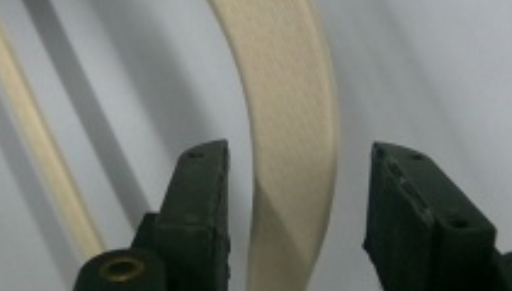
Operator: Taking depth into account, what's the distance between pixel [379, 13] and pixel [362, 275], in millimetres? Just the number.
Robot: 80
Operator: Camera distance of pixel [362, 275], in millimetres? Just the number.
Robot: 153
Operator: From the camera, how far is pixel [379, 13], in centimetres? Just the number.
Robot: 16.5
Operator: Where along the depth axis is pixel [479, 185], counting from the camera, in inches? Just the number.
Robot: 6.3
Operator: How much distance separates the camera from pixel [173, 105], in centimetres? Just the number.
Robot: 15.6
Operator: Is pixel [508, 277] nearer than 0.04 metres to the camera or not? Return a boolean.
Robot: false
